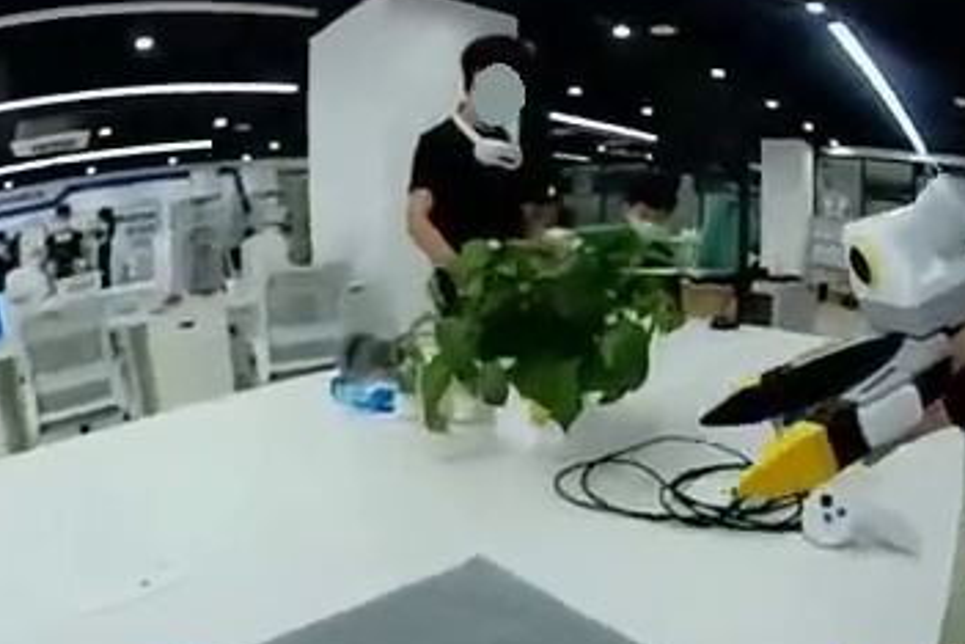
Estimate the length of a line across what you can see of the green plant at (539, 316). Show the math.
Physical span ≈ 22.8 cm
Edge pixels: (531, 240), (550, 418)
Span in the image = sqrt((550 - 531)^2 + (418 - 240)^2) = 179 px
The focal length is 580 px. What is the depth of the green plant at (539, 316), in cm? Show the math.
Depth = focal length * physical span / span in the image = 580 * 22.8 / 179 = 73.9 cm
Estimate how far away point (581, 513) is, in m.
0.628
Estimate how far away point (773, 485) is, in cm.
24.8
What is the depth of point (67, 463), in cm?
70.6
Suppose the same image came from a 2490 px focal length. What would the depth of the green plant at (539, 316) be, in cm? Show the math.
Depth = focal length * physical span / span in the image = 2490 * 22.8 / 179 = 317.2 cm
